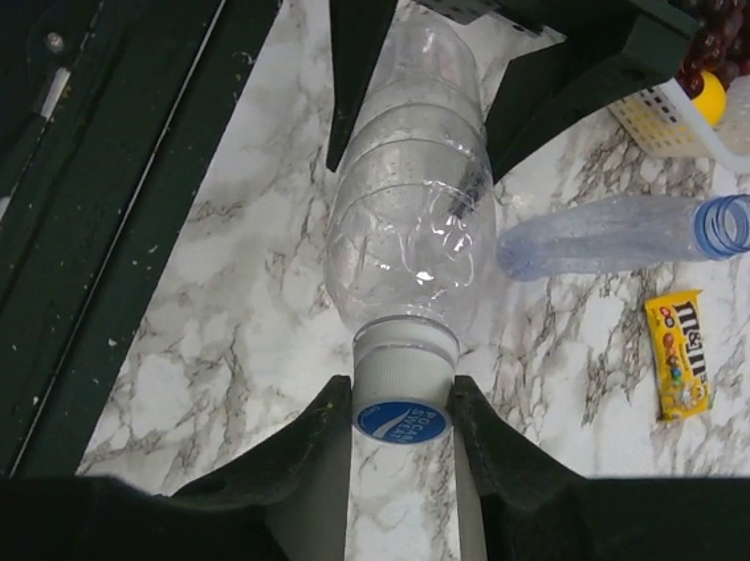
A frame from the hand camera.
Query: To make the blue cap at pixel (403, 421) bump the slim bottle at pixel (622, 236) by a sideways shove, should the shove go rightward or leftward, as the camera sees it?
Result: rightward
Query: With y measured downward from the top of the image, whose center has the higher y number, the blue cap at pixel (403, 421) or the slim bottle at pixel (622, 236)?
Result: the blue cap
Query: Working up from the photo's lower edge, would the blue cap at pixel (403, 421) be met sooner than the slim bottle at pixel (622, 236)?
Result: yes
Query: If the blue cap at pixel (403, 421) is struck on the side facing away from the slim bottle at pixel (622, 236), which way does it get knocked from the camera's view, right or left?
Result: right
